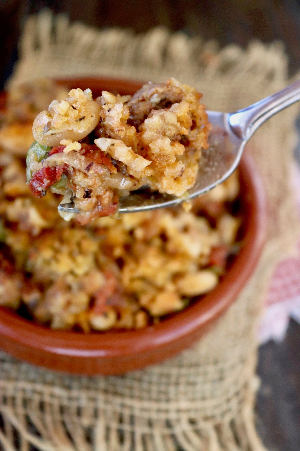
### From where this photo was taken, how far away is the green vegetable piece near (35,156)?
It's about 0.206 meters away.

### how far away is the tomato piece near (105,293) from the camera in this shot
Roughly 0.259 meters.

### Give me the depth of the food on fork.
Its depth is about 0.192 meters.

